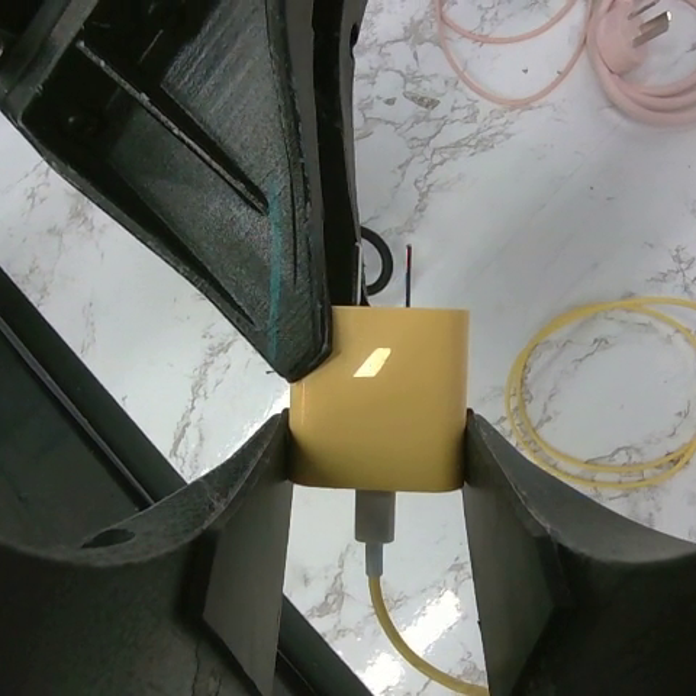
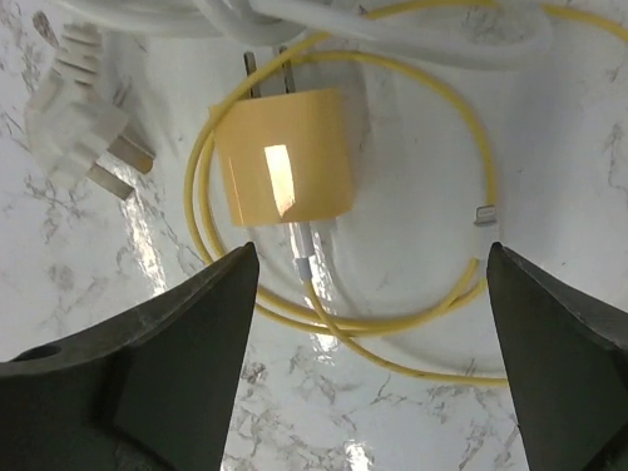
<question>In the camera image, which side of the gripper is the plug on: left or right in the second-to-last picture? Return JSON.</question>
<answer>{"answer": "right"}</answer>
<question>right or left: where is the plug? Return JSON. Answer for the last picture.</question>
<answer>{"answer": "left"}</answer>
